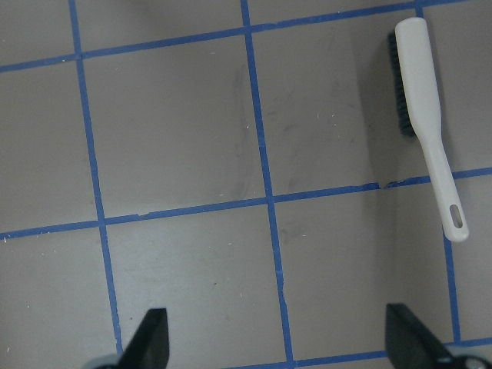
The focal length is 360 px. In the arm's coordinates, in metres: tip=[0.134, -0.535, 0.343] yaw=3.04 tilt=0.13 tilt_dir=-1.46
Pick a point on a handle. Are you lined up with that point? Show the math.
Handle: at (455, 226)
Spot straight below the gripper: (266, 232)
Gap right in the picture ≈ 0.219 m
Gap up in the picture ≈ 0.011 m
Picture right, in the arm's axes = (cos(yaw), sin(yaw)) = (cos(3.04), sin(3.04)) = (-0.995, 0.101)
Picture up, in the arm's axes = (-sin(yaw), cos(yaw)) = (-0.101, -0.995)
Move = gap right × picture right + gap up × picture up = 0.219 × (-0.995, 0.101) + 0.011 × (-0.101, -0.995) = (-0.219, 0.011) m
Target = tip + move = (0.134, -0.535) + (-0.219, 0.011) = (-0.085, -0.524) m
Distance to move = √((-0.219)² + 0.011²) = 0.219 m
Lined up (within 0.02 m)? 0.219 ≥ 0.02, so no
